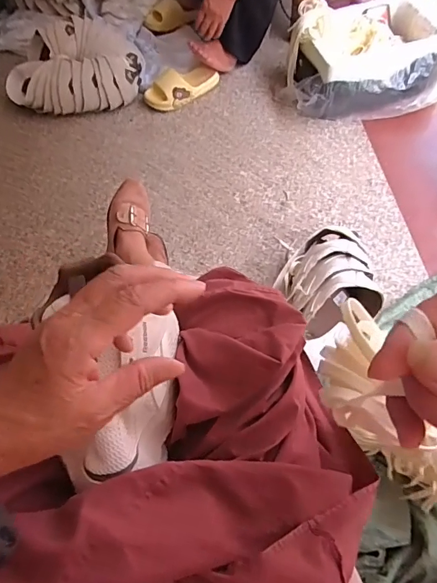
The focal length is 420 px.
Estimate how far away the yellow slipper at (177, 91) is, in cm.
130.9
